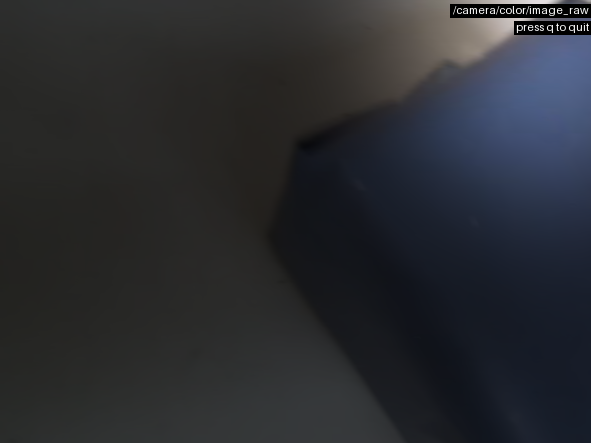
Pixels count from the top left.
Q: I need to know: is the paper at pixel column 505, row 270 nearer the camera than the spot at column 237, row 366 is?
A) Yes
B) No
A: A
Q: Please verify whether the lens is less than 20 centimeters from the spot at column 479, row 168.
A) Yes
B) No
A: A
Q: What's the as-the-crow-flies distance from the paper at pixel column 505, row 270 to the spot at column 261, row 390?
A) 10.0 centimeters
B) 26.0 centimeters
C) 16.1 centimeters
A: A
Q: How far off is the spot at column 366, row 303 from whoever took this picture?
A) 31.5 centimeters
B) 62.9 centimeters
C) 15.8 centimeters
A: C
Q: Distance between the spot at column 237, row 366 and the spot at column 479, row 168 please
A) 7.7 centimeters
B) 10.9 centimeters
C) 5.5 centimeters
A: B
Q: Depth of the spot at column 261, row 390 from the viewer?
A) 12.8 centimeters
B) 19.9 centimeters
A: B
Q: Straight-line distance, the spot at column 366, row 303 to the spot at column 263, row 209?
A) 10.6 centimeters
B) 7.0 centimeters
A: B
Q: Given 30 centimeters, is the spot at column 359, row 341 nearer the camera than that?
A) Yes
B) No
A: A
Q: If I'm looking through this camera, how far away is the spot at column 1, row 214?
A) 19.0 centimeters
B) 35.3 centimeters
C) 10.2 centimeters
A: A
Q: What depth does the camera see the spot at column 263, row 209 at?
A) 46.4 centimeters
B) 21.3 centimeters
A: B
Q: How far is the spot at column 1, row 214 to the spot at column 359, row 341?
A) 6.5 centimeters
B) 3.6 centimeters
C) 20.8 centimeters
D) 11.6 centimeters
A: D
